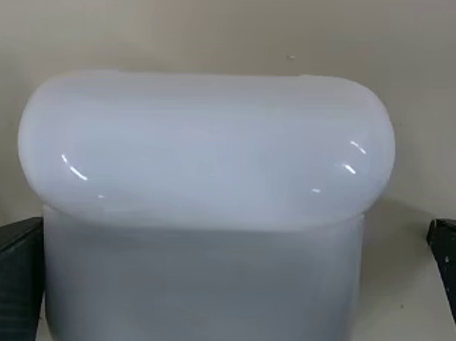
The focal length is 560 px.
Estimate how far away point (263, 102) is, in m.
0.072
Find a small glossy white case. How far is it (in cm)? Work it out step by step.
Pixel: (205, 230)
Edges: (45, 226), (362, 234)
Span in the image = √((362 − 45)² + (234 − 226)²) = 317 px
True span ≈ 4.6 cm
Distance = focal length × true span ÷ span in the image = 560 × 4.6 ÷ 317 = 8.1 cm
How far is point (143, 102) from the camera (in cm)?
7.3
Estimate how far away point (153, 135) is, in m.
0.071
